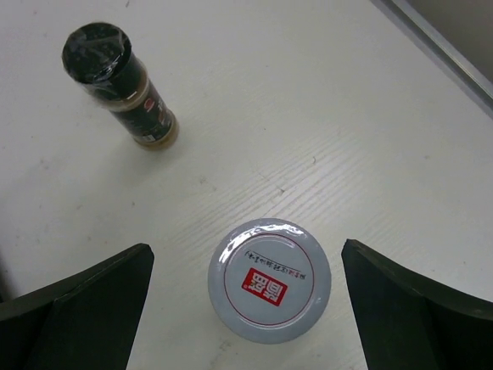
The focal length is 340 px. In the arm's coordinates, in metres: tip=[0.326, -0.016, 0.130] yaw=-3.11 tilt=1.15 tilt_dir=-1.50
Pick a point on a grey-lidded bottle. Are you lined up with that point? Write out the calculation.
Grey-lidded bottle: pixel (269, 281)
Where the gripper would land if lowered vertically: (252, 256)
Error right in the picture ≈ 0.008 m
Error up in the picture ≈ -0.012 m
Picture right, in the arm's axes = (cos(yaw), sin(yaw)) = (cos(-3.11), sin(-3.11)) = (-1.000, -0.032)
Picture up, in the arm's axes = (-sin(yaw), cos(yaw)) = (0.032, -1.000)
Move = error right * picture right + error up * picture up = 0.008 * (-1.000, -0.032) + (-0.012) * (0.032, -1.000) = (-0.008, 0.012) m
New position = tip + move = (0.326, -0.016) + (-0.008, 0.012) = (0.318, -0.004) m
Length of the move = sqrt((-0.008)^2 + 0.012^2) = 0.014 m
Lined up (within 0.02 m)? 0.014 < 0.02, so yes
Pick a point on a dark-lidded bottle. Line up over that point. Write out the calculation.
Dark-lidded bottle: pixel (121, 85)
Where the gripper would land if lowered vertically: (252, 256)
Error right in the picture ≈ -0.079 m
Error up in the picture ≈ 0.105 m
Picture right, in the arm's axes = (cos(yaw), sin(yaw)) = (cos(-3.11), sin(-3.11)) = (-1.000, -0.032)
Picture up, in the arm's axes = (-sin(yaw), cos(yaw)) = (0.032, -1.000)
Move = error right * picture right + error up * picture up = -0.079 * (-1.000, -0.032) + 0.105 * (0.032, -1.000) = (0.082, -0.102) m
New position = tip + move = (0.326, -0.016) + (0.082, -0.102) = (0.408, -0.118) m
Length of the move = sqrt(0.082^2 + (-0.102)^2) = 0.131 m
Lined up before moving (within 0.02 m)? 0.131 >= 0.02, so no
